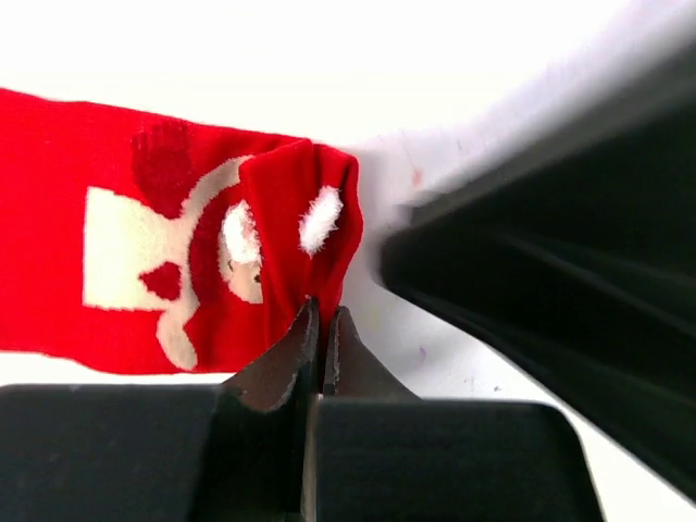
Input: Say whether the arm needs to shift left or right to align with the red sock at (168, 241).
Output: I'd say left.
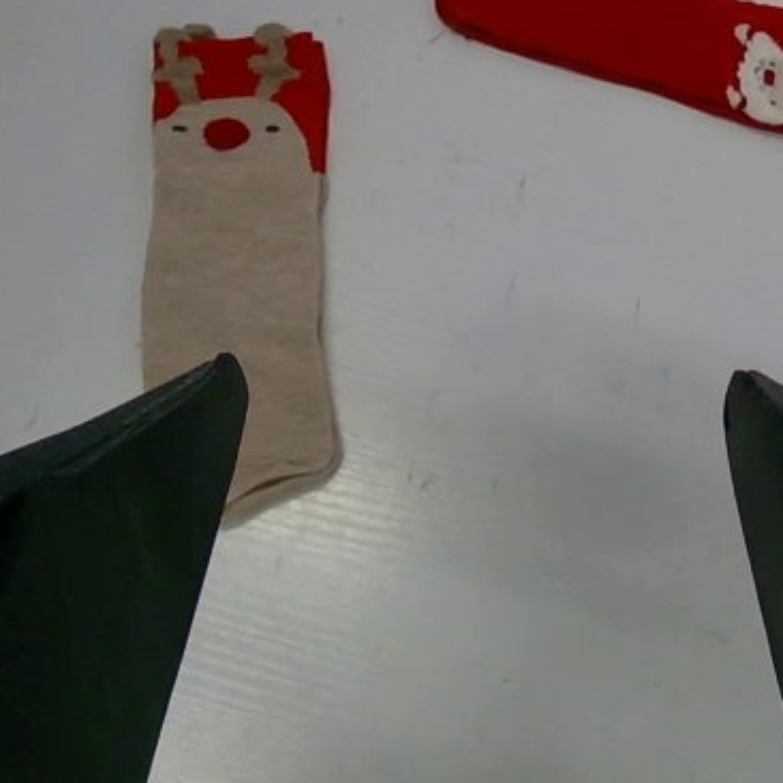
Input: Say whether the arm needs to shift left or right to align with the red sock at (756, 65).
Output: I'd say right.
